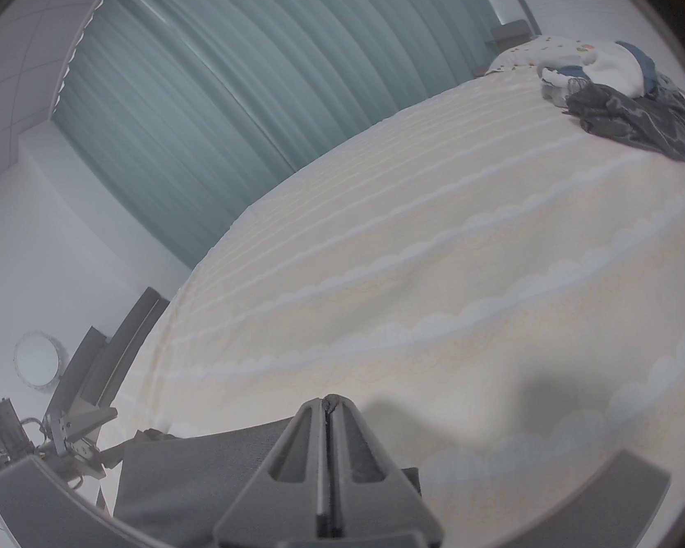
the spot at [491, 253] distance to camera	132 mm
closer to viewer the spot at [382, 179] vs the spot at [411, 371]	the spot at [411, 371]
closest to lens, the spot at [189, 338] or the spot at [188, 157]	the spot at [189, 338]
depth reading for the spot at [314, 240]	298 mm
dist the spot at [411, 371] to the spot at [188, 157]	1920 mm
the spot at [341, 222] z-depth	292 mm
distance the spot at [341, 222] to the spot at [314, 240]	46 mm
